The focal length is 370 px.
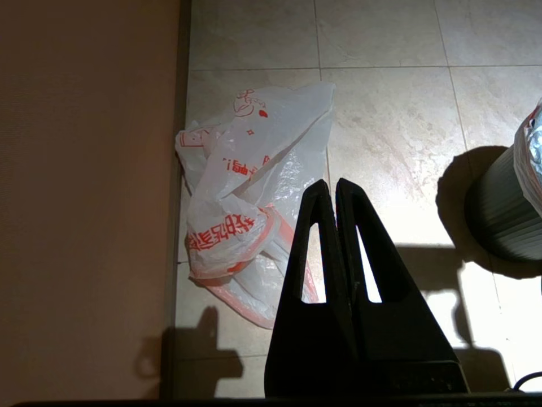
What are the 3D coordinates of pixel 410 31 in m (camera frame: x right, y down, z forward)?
(0.382, -0.471, 0.991)

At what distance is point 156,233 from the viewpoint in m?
0.65

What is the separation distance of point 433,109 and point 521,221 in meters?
0.40

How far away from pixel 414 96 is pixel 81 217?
31.72 inches

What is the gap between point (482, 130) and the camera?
0.87m

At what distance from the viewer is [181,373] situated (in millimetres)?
699

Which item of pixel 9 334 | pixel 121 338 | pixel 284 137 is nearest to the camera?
pixel 9 334

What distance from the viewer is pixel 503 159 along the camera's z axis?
0.61 metres

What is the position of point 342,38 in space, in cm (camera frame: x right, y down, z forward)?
(19.4, -44.1, 98.3)

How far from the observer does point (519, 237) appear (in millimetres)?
636

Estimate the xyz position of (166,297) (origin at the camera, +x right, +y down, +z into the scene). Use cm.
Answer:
(-18.6, 16.8, 68.4)

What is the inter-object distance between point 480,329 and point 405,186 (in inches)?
13.06

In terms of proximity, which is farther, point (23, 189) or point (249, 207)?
point (249, 207)

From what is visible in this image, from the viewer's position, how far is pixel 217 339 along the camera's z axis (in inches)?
28.43

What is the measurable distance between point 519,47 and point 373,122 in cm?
49.7

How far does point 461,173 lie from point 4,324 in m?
0.85

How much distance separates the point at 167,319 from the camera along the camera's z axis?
2.275ft

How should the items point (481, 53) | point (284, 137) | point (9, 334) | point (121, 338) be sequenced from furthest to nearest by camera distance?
point (481, 53) → point (284, 137) → point (121, 338) → point (9, 334)

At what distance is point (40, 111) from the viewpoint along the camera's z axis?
0.34m

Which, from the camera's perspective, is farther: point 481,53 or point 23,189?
point 481,53

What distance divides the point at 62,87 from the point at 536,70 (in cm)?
109.6

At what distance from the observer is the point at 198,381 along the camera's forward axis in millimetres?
694

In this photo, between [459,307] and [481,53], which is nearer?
[459,307]
